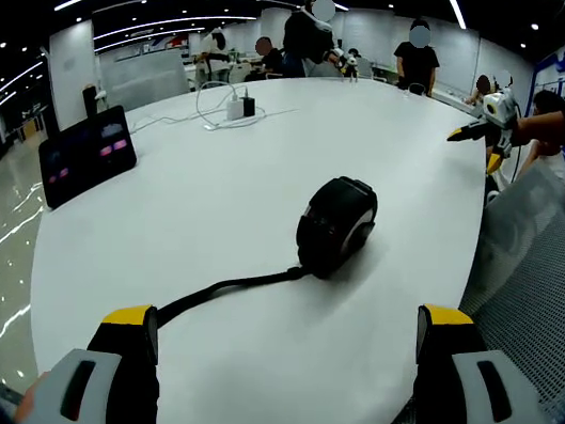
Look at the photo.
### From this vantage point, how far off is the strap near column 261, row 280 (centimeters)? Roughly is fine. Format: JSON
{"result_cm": 21}

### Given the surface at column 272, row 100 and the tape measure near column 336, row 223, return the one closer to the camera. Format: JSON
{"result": "tape measure near column 336, row 223"}

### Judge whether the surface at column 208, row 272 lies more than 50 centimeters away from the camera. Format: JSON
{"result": false}

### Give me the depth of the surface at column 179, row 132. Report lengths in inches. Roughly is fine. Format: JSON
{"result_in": 20}

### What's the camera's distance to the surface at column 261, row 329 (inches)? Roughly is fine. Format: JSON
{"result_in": 7}

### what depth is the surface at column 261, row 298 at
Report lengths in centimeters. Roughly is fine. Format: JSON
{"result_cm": 20}

